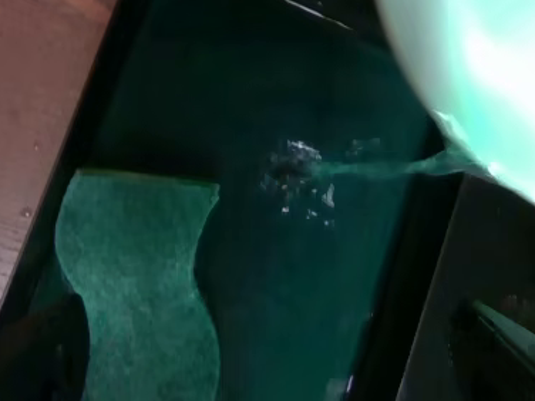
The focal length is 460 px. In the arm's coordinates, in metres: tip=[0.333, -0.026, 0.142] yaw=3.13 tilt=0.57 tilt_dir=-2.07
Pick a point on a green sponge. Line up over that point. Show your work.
Green sponge: at (138, 277)
Where the gripper would land: (190, 238)
Error right in the picture ≈ -0.023 m
Error up in the picture ≈ -0.018 m
Picture right, in the arm's axes = (cos(yaw), sin(yaw)) = (cos(3.13), sin(3.13)) = (-1.000, 0.012)
Picture up, in the arm's axes = (-sin(yaw), cos(yaw)) = (-0.012, -1.000)
Move = error right × picture right + error up × picture up = -0.023 × (-1.000, 0.012) + (-0.018) × (-0.012, -1.000) = (0.023, 0.018) m
New position = tip + move = (0.333, -0.026) + (0.023, 0.018) = (0.356, -0.008) m
Distance to move = √(0.023² + 0.018²) = 0.029 m
Lined up to begin with (within 0.02 m)? 0.029 ≥ 0.02, so no
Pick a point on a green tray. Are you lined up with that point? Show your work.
Green tray: at (281, 86)
Where the gripper would land: (190, 238)
Error right in the picture ≈ 0.051 m
Error up in the picture ≈ 0.079 m
Picture right, in the arm's axes = (cos(yaw), sin(yaw)) = (cos(3.13), sin(3.13)) = (-1.000, 0.012)
Picture up, in the arm's axes = (-sin(yaw), cos(yaw)) = (-0.012, -1.000)
Move = error right × picture right + error up × picture up = 0.051 × (-1.000, 0.012) + 0.079 × (-0.012, -1.000) = (-0.052, -0.078) m
New position = tip + move = (0.333, -0.026) + (-0.052, -0.078) = (0.281, -0.104) m
Distance to move = √((-0.052)² + (-0.078)²) = 0.094 m
Lined up (within 0.02 m)? 0.094 ≥ 0.02, so no
